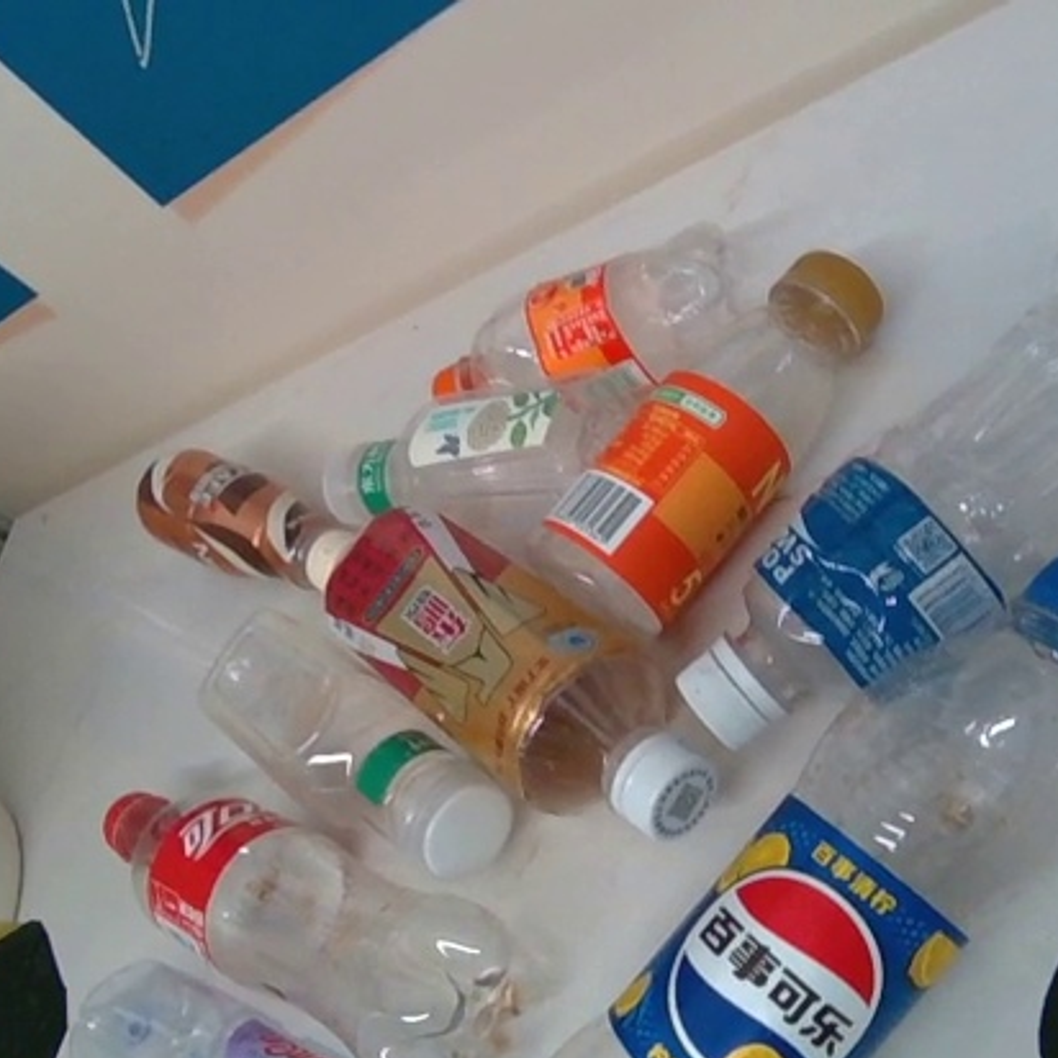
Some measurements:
the white cap located at <722, 692> grasp width - 2.0 cm
depth of the barcode located at <602, 507> - 34.4 cm
estimated 3D distance, the blue label located at <812, 948> to the barcode located at <602, 507> - 16.2 cm
lens-to-blue label located at <812, 948> distance - 24.0 cm
the white cap located at <722, 692> observed depth - 30.6 cm
